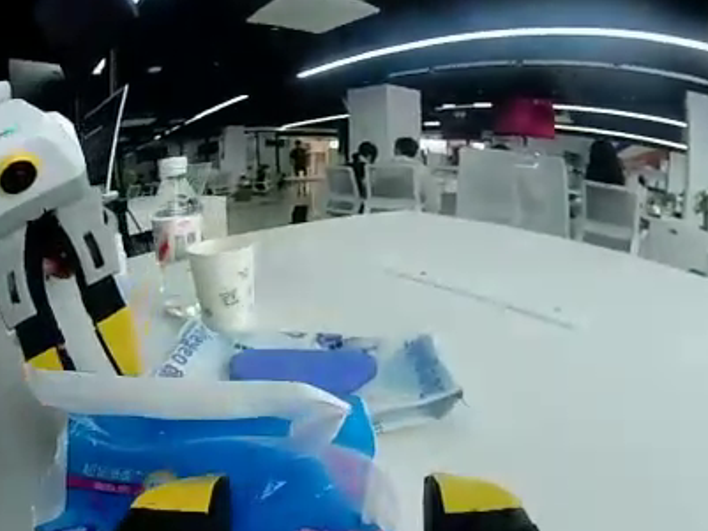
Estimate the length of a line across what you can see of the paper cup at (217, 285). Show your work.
Physical size ~ 5.6 cm
Opposite edges: (195, 285), (253, 285)
Size in pixels = 253 - 195 = 58 px
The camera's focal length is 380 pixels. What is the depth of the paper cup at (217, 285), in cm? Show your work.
Distance from the camera = focal length * physical size / size in pixels = 380 * 5.6 / 58 = 36.7 cm
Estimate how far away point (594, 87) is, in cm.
311.3
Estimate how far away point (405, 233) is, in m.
0.804
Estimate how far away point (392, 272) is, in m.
0.536
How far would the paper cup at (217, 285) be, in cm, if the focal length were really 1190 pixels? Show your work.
Distance from the camera = focal length * physical size / size in pixels = 1190 * 5.6 / 58 = 114.9 cm
